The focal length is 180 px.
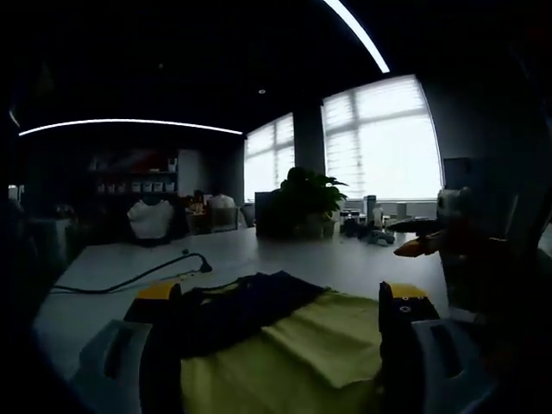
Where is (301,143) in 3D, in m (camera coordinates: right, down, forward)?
(0.339, -1.095, 3.099)

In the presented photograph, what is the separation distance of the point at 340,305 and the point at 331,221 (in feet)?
2.266

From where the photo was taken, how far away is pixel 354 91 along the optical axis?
2.276 m

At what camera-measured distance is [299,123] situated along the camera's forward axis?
10.153 ft

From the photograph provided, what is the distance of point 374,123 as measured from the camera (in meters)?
2.149

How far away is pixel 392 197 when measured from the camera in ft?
6.861

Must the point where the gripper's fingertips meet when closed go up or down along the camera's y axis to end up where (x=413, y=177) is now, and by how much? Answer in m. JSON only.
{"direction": "up", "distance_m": 0.404}

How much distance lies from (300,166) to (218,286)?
2.924 m

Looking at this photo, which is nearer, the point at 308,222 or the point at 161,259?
the point at 161,259

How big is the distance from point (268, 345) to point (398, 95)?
9.364 ft

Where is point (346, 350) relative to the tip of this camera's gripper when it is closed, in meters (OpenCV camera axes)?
(0.089, 0.146, 0.049)

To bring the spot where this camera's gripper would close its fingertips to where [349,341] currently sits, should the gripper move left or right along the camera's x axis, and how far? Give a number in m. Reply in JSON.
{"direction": "right", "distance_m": 0.099}

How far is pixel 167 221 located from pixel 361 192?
2.366 m

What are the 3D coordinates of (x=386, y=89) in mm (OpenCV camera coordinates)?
(1502, -1665, 1891)

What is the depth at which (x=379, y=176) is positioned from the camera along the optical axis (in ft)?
7.212

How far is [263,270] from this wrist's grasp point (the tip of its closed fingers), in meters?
0.413

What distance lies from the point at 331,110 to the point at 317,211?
239.2cm

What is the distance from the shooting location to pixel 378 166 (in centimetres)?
220.2

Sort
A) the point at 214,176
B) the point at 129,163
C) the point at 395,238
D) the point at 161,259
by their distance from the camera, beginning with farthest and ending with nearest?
the point at 214,176, the point at 129,163, the point at 395,238, the point at 161,259

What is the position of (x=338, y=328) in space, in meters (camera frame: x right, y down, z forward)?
(0.088, 0.194, 0.227)

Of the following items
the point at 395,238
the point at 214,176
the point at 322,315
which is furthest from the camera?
the point at 214,176

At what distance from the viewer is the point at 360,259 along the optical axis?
22.01 inches

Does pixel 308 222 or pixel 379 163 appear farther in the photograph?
pixel 379 163

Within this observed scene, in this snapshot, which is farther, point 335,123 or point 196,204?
point 196,204

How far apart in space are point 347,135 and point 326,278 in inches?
100.87

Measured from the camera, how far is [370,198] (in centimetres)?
106.7

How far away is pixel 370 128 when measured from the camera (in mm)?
2213
